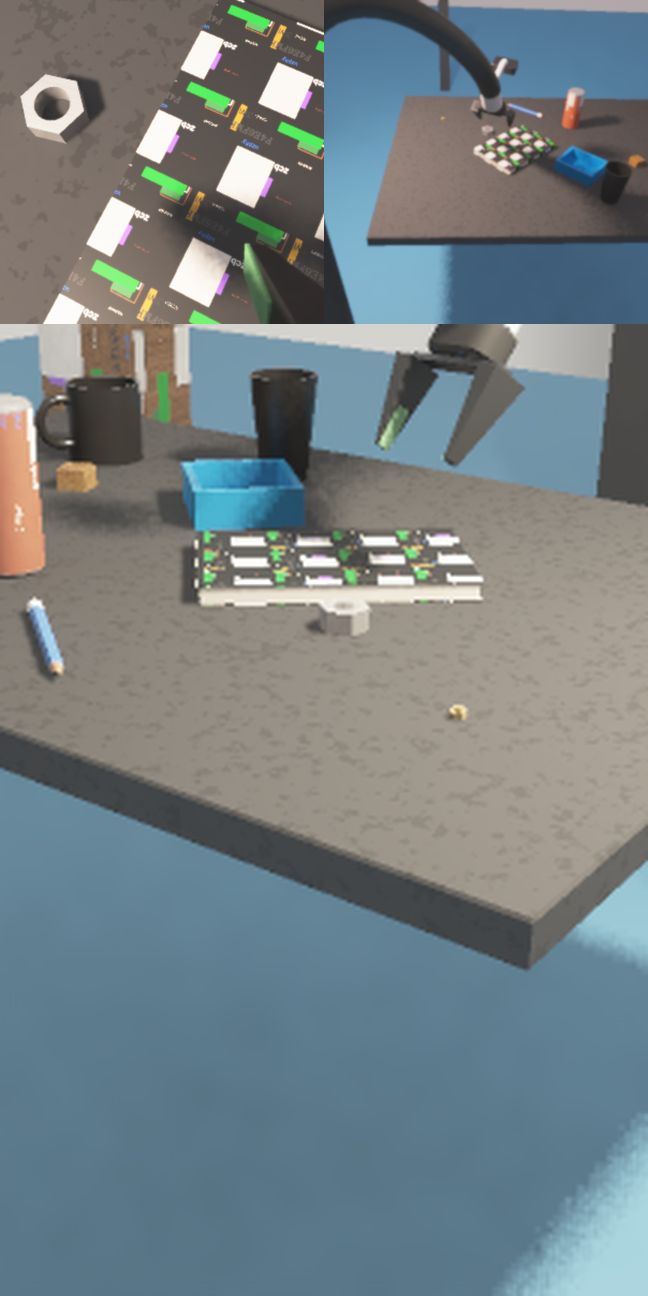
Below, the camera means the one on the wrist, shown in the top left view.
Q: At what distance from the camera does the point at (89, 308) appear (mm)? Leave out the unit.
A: 250
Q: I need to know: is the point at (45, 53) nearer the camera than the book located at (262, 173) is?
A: no
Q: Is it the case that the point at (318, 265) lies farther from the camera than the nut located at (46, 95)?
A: no
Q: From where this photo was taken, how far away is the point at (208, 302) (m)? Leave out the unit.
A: 0.248
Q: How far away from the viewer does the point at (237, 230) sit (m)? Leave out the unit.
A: 0.257
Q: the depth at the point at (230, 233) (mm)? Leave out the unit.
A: 257
